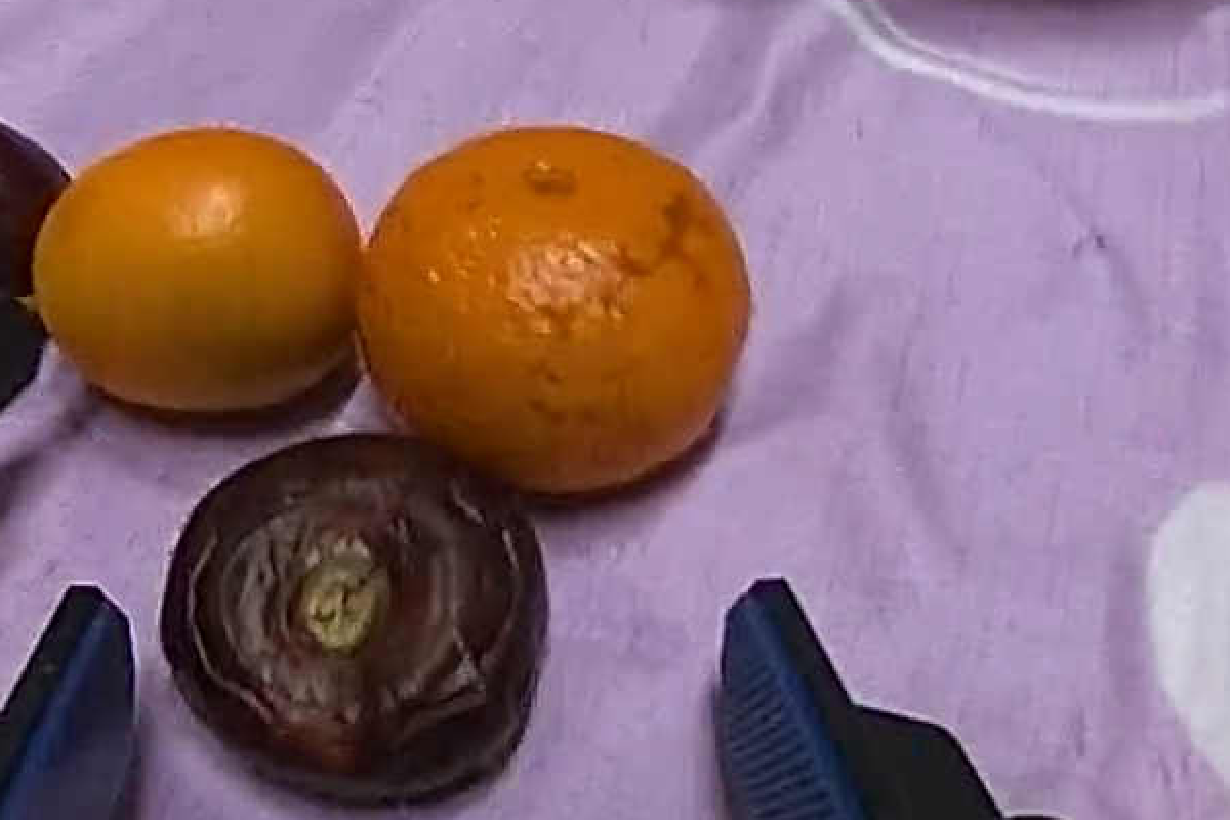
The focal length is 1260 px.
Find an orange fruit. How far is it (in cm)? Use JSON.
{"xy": [550, 279], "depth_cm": 13.2}
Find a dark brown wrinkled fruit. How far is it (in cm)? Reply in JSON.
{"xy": [355, 595], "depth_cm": 12.5}
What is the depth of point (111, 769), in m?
0.112
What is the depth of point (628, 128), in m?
0.191
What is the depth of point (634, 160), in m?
0.142
